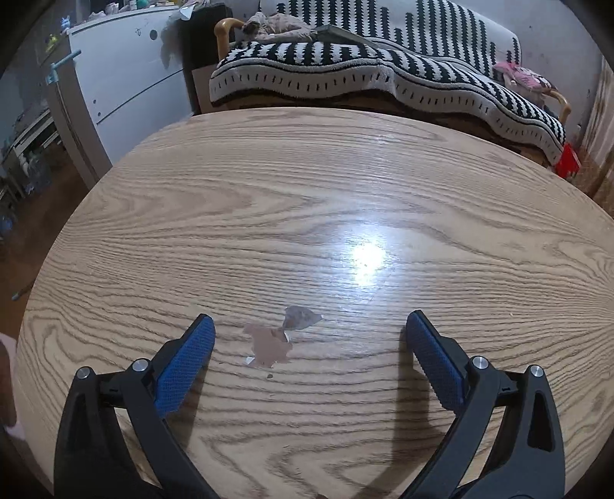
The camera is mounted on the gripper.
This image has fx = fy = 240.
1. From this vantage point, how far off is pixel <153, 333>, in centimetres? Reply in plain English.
That's 11.2 cm.
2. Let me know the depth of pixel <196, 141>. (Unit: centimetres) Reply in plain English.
24.3 cm, roughly.
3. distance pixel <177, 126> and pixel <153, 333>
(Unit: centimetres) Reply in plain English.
Estimated: 31.1 cm.
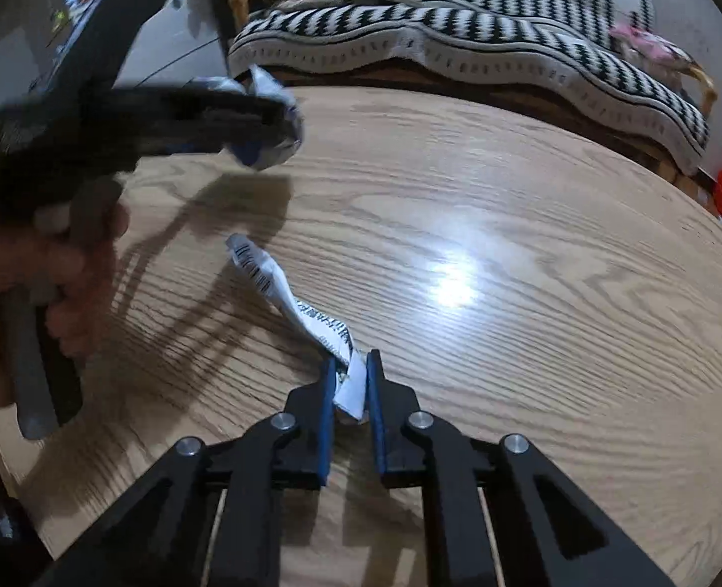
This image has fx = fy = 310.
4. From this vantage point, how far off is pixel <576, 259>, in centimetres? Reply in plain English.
That's 15.7 cm.
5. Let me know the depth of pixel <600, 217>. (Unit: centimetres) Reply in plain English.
17.5 cm, roughly.
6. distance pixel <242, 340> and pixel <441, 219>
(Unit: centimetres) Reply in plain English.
Estimated: 13.3 cm.
